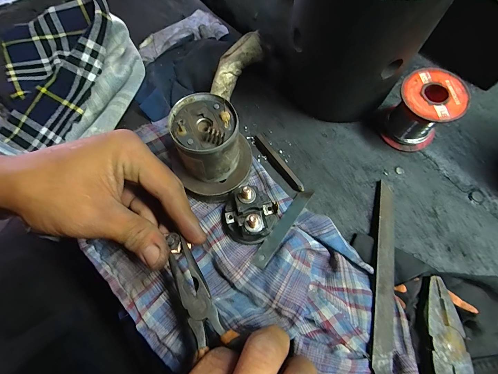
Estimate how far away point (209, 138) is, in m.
0.192
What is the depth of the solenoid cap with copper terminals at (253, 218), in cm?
22.3
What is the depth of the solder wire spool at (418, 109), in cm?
24.5
